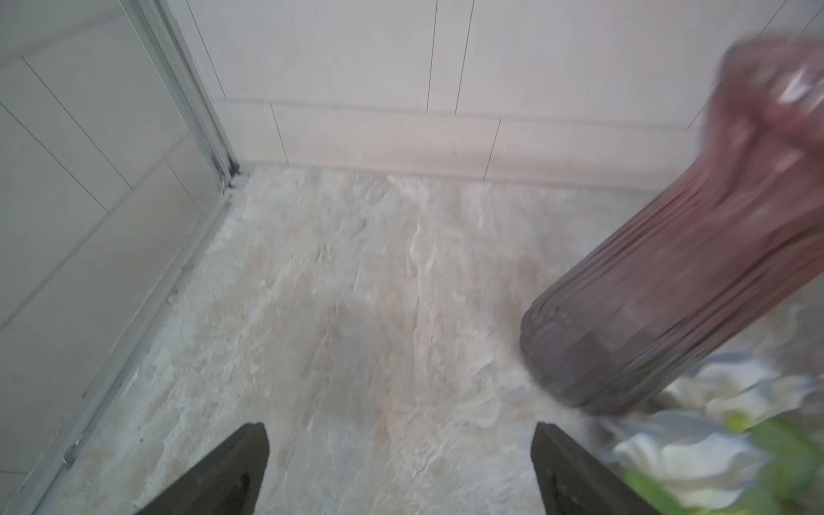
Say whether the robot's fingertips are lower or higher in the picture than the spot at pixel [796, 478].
higher

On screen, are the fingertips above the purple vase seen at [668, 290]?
no

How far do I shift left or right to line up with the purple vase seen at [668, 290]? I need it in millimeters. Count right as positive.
139

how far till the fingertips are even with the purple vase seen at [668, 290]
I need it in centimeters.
6.6

